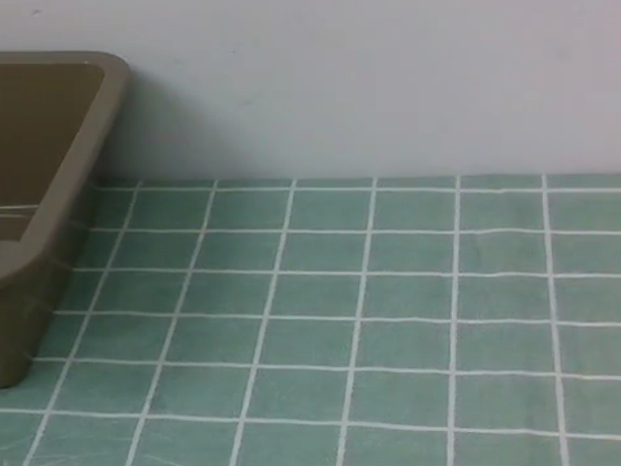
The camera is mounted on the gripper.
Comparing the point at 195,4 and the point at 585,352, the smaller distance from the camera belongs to the point at 585,352.
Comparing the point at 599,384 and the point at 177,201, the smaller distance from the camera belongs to the point at 599,384.
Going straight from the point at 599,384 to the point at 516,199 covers 16.2cm.
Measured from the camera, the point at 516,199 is 69.2cm away.
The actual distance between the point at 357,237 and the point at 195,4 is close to 16.0cm.
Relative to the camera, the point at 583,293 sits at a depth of 61.6cm.
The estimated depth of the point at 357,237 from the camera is 67.2cm.
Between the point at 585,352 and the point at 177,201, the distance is 26.5cm.
